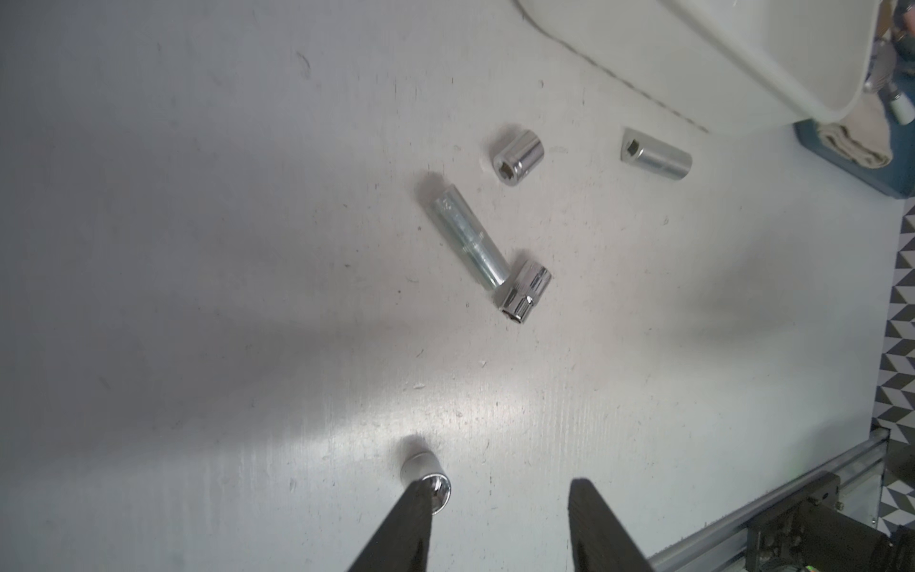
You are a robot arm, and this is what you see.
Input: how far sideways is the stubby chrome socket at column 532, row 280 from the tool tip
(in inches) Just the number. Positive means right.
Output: 1.2
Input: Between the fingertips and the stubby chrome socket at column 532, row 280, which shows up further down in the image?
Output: the fingertips
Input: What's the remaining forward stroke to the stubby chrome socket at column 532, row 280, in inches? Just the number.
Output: 3.9
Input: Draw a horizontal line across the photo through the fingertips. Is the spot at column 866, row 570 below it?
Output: yes
